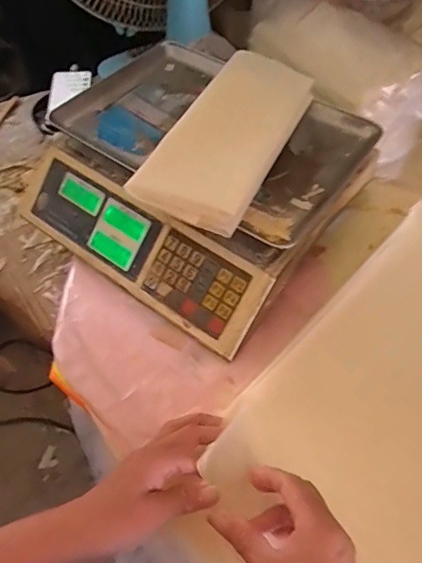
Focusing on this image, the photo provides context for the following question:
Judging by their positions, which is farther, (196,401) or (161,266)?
(161,266)

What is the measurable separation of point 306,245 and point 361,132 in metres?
0.170

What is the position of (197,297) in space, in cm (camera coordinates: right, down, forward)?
(-1.5, 1.7, 46.3)

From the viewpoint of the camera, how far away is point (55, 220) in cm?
53.4

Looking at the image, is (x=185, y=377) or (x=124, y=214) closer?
(x=185, y=377)

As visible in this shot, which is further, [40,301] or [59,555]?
[40,301]

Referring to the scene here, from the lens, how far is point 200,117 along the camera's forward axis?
483 millimetres

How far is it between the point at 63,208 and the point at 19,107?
1.435ft

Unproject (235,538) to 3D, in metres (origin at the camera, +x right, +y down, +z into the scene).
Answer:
(0.017, 0.180, 0.305)

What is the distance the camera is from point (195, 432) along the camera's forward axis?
377 mm

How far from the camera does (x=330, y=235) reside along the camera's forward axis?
56.7 centimetres

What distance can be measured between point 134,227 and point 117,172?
0.074 m

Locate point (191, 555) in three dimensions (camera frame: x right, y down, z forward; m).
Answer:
(-0.016, 0.229, 0.364)

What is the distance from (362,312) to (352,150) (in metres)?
0.188

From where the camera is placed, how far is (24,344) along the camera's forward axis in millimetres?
1062

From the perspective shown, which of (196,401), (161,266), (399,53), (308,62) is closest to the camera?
(196,401)

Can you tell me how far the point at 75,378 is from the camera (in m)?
0.436

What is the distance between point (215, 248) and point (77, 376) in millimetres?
191

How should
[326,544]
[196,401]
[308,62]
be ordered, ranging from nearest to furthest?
[326,544] → [196,401] → [308,62]

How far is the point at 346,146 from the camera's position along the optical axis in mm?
515

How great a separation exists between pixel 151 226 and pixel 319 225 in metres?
0.184

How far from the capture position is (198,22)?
2.330ft

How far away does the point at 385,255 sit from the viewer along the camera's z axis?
1.693 ft
